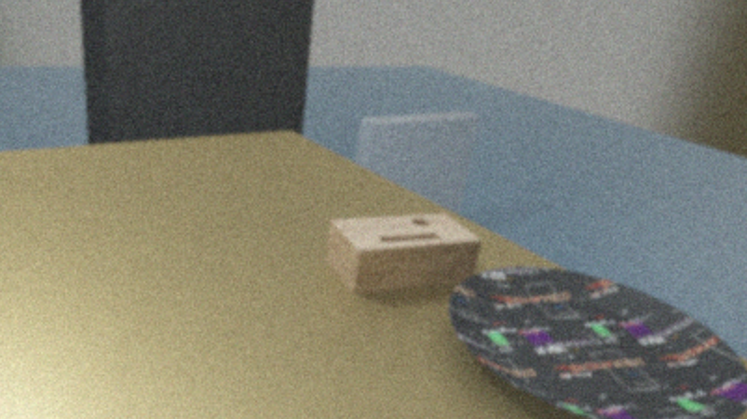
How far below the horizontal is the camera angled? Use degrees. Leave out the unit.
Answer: 21
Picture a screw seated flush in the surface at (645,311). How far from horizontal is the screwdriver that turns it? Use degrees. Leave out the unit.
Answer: 64
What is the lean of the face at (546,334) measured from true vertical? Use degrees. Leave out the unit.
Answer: 90
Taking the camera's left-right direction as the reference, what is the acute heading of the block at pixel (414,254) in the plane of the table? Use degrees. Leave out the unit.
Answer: 26
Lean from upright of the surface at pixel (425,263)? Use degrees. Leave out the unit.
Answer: 0
